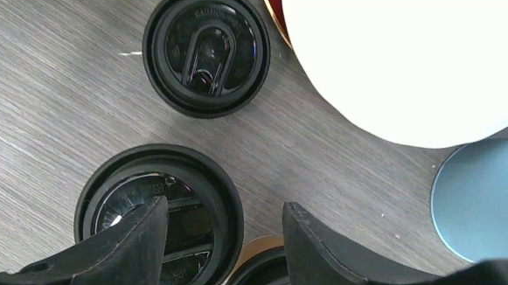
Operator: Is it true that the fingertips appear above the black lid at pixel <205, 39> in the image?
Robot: No.
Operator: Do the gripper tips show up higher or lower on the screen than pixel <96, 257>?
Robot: The gripper tips are higher in the photo.
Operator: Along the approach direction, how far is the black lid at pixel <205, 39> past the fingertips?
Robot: 12.5 cm ahead.
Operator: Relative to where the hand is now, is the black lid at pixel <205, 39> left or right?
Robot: Left, I think.
